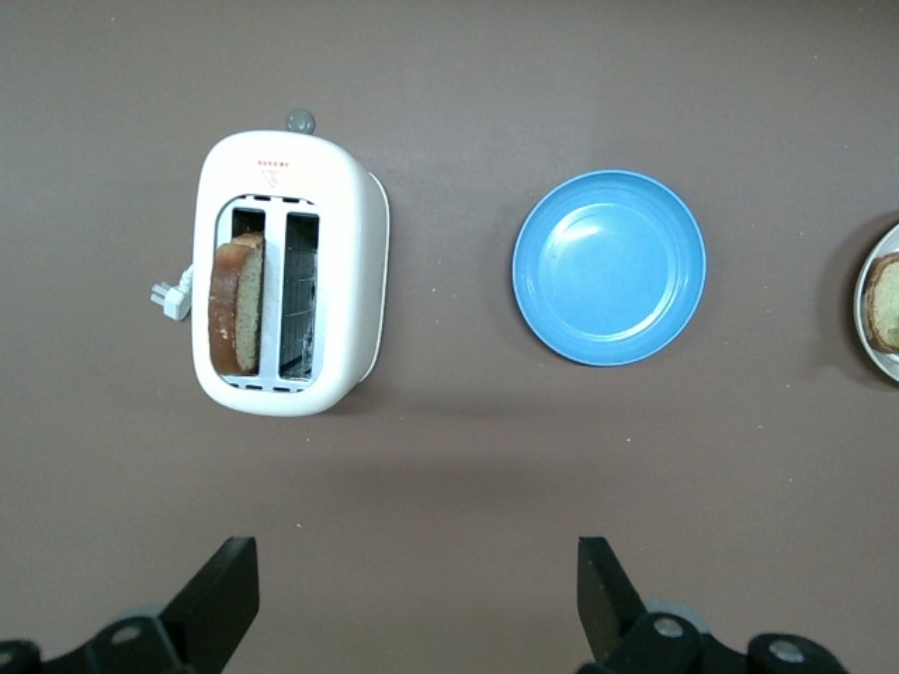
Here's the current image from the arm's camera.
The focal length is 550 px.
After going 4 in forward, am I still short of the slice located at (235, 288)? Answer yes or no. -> yes
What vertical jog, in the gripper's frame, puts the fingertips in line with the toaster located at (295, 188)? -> up by 155 mm
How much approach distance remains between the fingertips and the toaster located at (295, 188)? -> 252 mm
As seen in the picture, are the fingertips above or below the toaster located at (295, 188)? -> below
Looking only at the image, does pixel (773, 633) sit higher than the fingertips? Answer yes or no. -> no
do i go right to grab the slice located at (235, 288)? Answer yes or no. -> no
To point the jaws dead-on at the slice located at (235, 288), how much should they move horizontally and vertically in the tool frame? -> left by 139 mm / up by 81 mm
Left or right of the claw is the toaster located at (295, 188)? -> left
